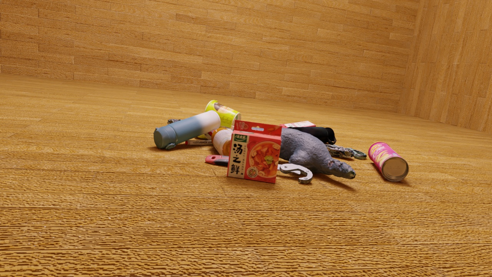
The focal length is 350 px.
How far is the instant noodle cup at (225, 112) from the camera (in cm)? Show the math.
Edges: (207, 103), (240, 119)
True size across the line of sight ~ 14.4 cm
Size in pixels = sqrt((240 - 207)**2 + (119 - 103)**2) = 37 px
Depth = focal length * true size / size in pixels = 350 * 14.4 / 37 = 136.2 cm
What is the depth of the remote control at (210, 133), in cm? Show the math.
Edges: (202, 139), (230, 128)
True size across the line of sight ~ 9.6 cm
Size in pixels = sqrt((230 - 202)**2 + (139 - 128)**2) = 30 px
Depth = focal length * true size / size in pixels = 350 * 9.6 / 30 = 112.0 cm
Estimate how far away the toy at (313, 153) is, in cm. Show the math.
Edges: (281, 140), (354, 171)
True size across the line of sight ~ 21.3 cm
Size in pixels = sqrt((354 - 281)**2 + (171 - 140)**2) = 79 px
Depth = focal length * true size / size in pixels = 350 * 21.3 / 79 = 94.4 cm
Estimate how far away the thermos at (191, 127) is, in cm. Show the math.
Edges: (154, 141), (220, 118)
True size across the line of sight ~ 20.5 cm
Size in pixels = sqrt((220 - 154)**2 + (141 - 118)**2) = 70 px
Depth = focal length * true size / size in pixels = 350 * 20.5 / 70 = 102.5 cm
